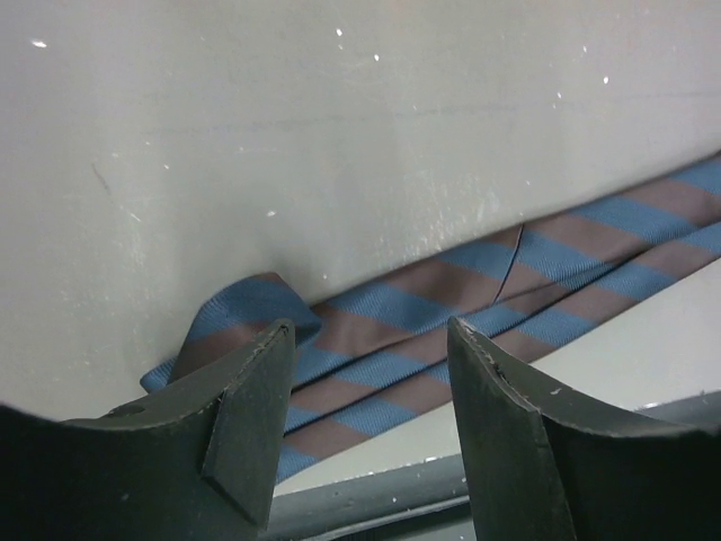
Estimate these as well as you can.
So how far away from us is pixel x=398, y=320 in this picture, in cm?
22.8 cm
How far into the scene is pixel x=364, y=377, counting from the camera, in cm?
22.6 cm
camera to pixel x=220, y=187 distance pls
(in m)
0.206 m
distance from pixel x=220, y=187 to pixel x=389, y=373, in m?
0.124 m
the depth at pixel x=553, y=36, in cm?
23.3 cm
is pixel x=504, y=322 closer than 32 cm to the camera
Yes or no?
yes
